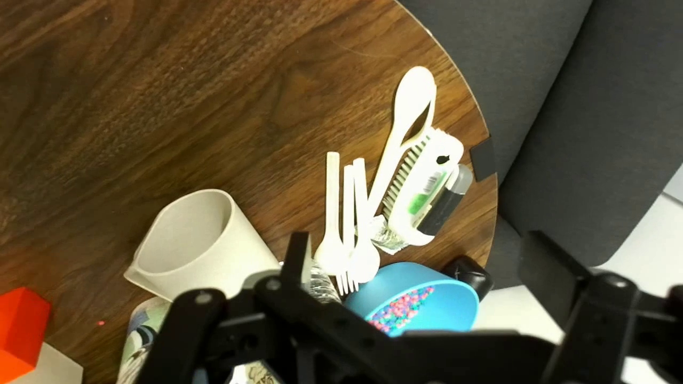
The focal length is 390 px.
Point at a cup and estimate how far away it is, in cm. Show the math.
Pixel: (203, 257)
Edges: (147, 289), (247, 219)
Apparent size = √((247 − 147)² + (289 − 219)²) = 122 px
Actual size ≈ 8.2 cm
Depth = focal length × actual size ÷ apparent size = 390 × 8.2 ÷ 122 = 26.2 cm
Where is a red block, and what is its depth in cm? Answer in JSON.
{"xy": [24, 308], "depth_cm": 29.6}
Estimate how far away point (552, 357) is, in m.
0.077
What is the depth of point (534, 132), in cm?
141.4
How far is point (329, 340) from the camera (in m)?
0.085
